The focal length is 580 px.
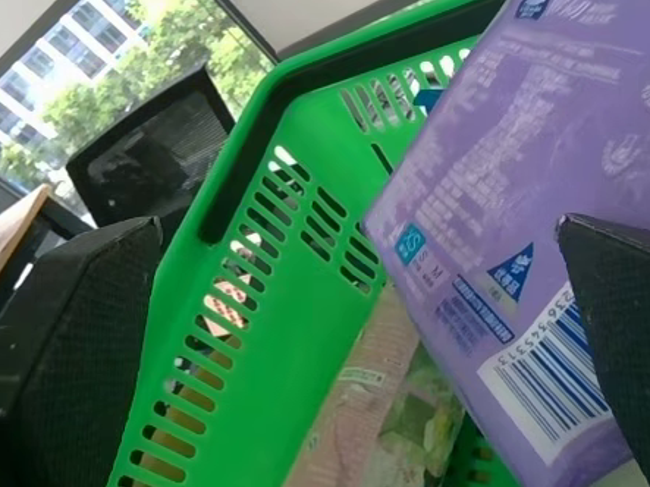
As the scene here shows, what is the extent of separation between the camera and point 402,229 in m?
0.20

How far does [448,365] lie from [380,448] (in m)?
0.15

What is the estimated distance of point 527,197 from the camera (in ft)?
0.48

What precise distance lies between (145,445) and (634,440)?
0.881 ft

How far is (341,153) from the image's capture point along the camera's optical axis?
0.41 m

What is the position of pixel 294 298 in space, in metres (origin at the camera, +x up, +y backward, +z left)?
(-0.035, -0.381, 0.020)

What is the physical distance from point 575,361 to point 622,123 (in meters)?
0.05

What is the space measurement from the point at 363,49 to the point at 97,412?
0.32 m

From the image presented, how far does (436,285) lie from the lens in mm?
169

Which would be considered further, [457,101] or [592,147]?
[457,101]

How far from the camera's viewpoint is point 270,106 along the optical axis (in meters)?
0.38

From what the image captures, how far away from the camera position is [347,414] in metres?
0.31

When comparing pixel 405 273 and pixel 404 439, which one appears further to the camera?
pixel 404 439

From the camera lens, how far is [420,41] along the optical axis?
0.33 meters

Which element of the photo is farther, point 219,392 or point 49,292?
point 219,392

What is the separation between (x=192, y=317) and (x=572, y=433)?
0.25 metres

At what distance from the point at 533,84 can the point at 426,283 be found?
0.07 metres

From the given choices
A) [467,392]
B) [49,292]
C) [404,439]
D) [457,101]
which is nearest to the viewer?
[49,292]

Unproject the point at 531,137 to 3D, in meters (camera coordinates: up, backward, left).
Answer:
(0.029, -0.155, -0.056)

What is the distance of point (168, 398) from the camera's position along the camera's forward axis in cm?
31.2

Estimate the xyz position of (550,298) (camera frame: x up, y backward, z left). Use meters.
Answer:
(-0.012, -0.124, -0.048)

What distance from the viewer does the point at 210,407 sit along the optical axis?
1.098 ft

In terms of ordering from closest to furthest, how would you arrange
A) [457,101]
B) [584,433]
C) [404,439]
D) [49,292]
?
[49,292]
[584,433]
[457,101]
[404,439]
